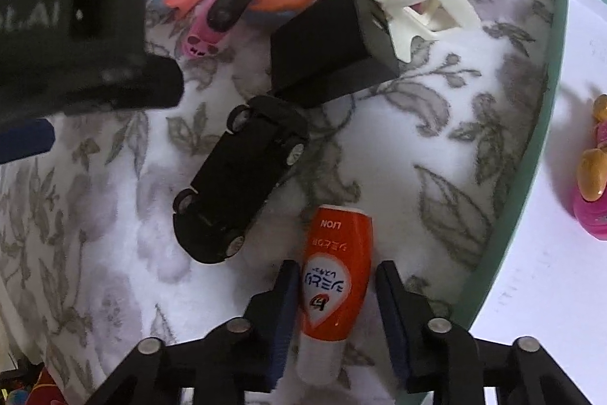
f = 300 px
Question: Guess how far the black charger block near 334,51 is from the lens.
Answer: 105 mm.

Question: Tell me the width of the glue bottle near 336,265 in the real world.
Answer: 24 mm.

Question: Between the black charger block near 334,51 and the glue bottle near 336,265, what's the distance?
Answer: 80 mm.

